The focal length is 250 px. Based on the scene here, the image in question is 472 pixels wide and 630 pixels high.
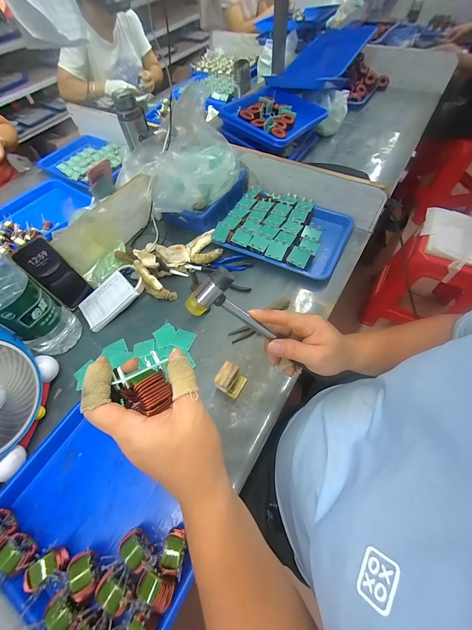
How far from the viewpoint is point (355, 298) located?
1617 millimetres

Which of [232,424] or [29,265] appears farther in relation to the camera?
[29,265]

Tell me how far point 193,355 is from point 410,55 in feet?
5.59

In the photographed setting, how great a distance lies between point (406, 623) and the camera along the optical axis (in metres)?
0.14

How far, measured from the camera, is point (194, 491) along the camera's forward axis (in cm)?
22.2

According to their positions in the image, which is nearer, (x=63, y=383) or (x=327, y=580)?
(x=327, y=580)

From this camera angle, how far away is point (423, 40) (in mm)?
1451

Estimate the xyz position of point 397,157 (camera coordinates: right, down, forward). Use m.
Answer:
(0.561, -0.544, 0.874)

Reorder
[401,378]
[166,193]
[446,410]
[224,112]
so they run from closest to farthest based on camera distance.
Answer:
1. [446,410]
2. [401,378]
3. [166,193]
4. [224,112]

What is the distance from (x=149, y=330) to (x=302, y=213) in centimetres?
50.7

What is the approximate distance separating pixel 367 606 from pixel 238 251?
0.62 meters

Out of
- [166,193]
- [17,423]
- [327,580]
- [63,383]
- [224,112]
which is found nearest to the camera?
[327,580]

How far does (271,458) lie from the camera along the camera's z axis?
490 mm

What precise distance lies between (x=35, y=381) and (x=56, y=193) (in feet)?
2.34

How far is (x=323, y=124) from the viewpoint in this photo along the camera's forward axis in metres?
0.94

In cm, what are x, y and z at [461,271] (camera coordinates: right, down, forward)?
(85.0, -16.4, 94.7)

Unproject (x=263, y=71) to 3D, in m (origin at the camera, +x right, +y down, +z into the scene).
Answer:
(0.139, -1.204, 1.252)

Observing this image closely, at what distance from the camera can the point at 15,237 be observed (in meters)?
0.74

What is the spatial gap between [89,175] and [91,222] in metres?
0.21

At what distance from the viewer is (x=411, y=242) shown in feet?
3.78

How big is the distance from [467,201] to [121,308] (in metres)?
2.29

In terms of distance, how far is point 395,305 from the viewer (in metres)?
1.23

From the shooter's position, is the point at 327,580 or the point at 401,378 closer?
the point at 327,580
